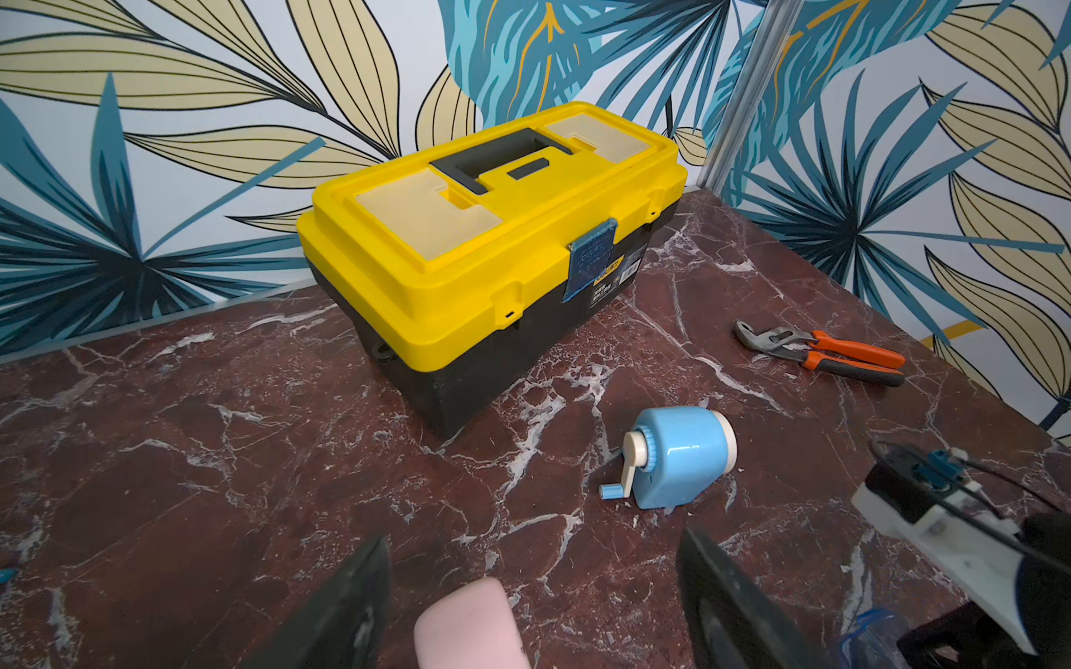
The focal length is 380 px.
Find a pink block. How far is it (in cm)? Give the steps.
Position in the image: (466, 635)
Opposite edges: (416, 623), (515, 623)
Span in the image = 515 - 416 = 99 px
Physical span ≈ 5.5 cm
Depth = focal length × physical span / span in the image = 380 × 5.5 / 99 = 21.1 cm
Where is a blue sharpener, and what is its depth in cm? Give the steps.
Position in the image: (678, 440)
Opposite edges: (625, 457), (736, 457)
Span in the image = 736 - 625 = 111 px
Physical span ≈ 8.5 cm
Depth = focal length × physical span / span in the image = 380 × 8.5 / 111 = 29.1 cm
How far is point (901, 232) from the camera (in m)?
0.54
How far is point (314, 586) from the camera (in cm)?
27.6
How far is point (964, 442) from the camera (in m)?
0.41
